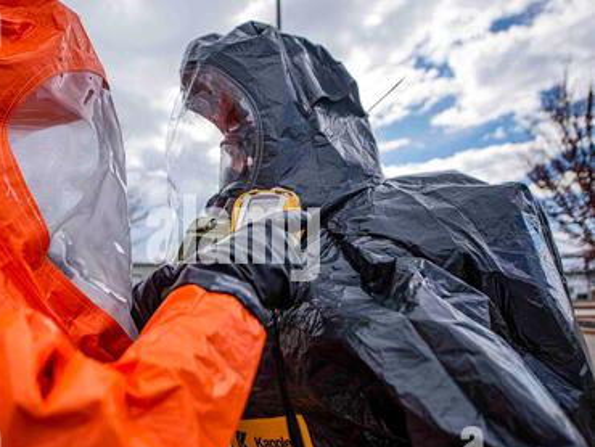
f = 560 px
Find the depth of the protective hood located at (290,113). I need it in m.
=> 0.977
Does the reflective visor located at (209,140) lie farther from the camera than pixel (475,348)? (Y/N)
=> Y
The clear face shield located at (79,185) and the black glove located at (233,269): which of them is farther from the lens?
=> clear face shield
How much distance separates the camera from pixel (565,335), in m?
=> 0.780
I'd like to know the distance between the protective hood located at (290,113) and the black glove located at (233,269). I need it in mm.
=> 444
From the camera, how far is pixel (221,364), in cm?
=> 55.9
